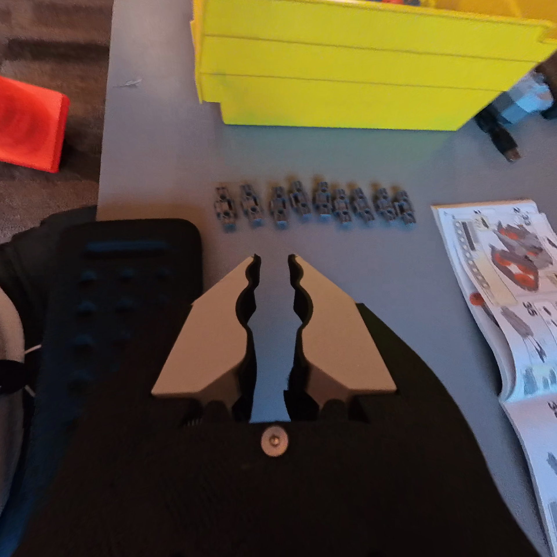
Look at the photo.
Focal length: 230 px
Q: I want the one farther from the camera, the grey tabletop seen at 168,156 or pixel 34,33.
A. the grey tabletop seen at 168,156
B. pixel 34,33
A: B
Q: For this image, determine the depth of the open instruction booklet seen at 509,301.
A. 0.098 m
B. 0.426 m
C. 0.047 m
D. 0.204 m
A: D
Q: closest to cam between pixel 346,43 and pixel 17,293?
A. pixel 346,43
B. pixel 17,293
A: A
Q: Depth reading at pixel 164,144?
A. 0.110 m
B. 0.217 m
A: B
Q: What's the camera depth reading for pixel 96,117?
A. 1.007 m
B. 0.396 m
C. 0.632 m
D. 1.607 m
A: A
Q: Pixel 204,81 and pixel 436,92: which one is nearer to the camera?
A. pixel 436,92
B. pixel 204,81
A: B
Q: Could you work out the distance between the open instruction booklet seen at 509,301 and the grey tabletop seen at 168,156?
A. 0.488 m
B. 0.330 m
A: B
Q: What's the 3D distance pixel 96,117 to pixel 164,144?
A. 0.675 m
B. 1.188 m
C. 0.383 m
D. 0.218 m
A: B
